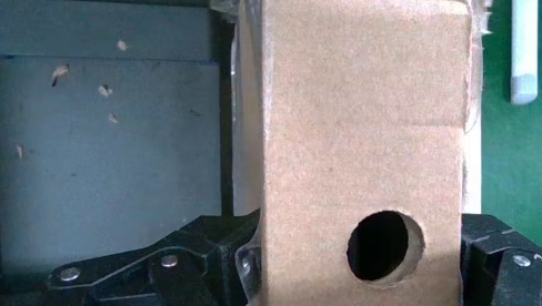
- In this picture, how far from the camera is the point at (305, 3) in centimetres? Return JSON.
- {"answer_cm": 11.5}
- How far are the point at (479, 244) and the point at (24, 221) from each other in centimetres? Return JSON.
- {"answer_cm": 36.0}
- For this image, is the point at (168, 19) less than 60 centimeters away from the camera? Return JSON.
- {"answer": true}
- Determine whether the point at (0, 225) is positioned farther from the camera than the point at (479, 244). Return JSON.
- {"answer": true}
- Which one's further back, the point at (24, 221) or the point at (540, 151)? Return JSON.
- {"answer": "point at (540, 151)"}
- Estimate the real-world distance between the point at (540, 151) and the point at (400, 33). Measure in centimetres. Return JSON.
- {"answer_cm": 119.5}
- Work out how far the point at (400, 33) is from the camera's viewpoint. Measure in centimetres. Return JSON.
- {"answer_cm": 11.6}
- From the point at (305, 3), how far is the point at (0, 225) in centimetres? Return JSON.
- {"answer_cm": 35.2}
